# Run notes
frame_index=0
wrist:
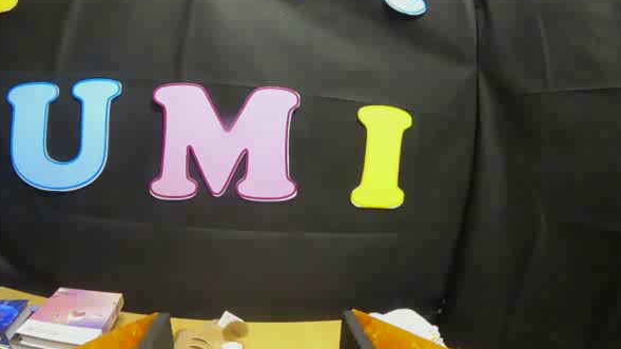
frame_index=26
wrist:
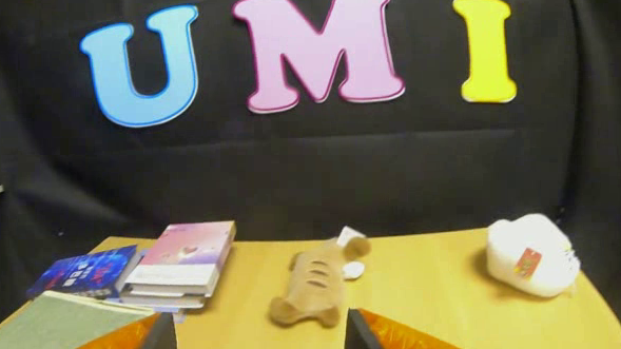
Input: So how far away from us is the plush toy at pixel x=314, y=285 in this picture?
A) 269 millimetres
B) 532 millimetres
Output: B) 532 millimetres
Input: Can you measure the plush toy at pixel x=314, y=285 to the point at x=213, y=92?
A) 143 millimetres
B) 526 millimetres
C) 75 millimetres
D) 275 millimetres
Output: B) 526 millimetres
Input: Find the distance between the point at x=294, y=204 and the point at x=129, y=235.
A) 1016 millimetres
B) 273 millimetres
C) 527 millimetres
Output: C) 527 millimetres
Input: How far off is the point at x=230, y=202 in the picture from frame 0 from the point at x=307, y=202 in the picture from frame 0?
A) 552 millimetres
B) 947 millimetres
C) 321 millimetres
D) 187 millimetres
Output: D) 187 millimetres
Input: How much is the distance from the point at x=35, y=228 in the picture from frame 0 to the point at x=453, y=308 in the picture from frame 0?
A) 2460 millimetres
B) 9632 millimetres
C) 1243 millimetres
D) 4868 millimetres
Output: C) 1243 millimetres
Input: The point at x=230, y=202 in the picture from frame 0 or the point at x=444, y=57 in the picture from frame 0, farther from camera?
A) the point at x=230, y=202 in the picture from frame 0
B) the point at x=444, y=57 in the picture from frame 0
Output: B) the point at x=444, y=57 in the picture from frame 0
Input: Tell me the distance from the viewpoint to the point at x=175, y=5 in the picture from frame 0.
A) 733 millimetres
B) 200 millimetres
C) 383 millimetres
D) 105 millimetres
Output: A) 733 millimetres
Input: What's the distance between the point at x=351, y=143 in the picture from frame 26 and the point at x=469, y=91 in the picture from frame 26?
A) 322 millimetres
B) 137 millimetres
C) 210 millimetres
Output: A) 322 millimetres
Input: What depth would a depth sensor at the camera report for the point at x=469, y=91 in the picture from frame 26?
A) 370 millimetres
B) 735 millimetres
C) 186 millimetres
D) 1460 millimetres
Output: B) 735 millimetres
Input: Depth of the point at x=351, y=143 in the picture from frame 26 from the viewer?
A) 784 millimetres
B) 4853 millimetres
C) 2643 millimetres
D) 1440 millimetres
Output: A) 784 millimetres
